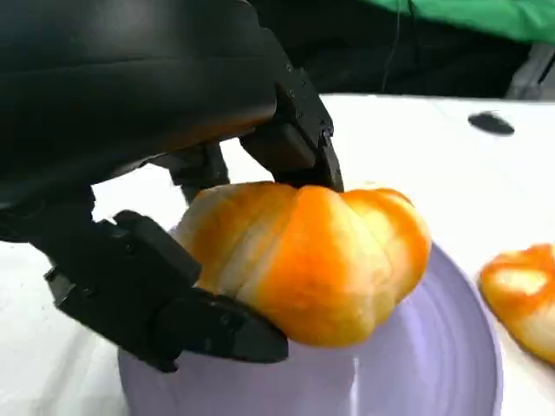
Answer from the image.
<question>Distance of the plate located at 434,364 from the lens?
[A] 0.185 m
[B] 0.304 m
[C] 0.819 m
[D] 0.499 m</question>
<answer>[A]</answer>
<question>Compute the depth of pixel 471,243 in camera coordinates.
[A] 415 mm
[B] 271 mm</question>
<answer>[B]</answer>
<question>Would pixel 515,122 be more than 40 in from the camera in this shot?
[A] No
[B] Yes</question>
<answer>[A]</answer>
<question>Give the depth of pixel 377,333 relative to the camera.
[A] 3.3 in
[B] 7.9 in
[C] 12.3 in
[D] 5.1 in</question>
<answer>[B]</answer>
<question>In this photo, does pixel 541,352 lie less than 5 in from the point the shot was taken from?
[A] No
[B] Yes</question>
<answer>[A]</answer>
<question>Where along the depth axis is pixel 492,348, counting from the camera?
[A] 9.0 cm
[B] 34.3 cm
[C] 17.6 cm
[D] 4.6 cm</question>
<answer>[C]</answer>
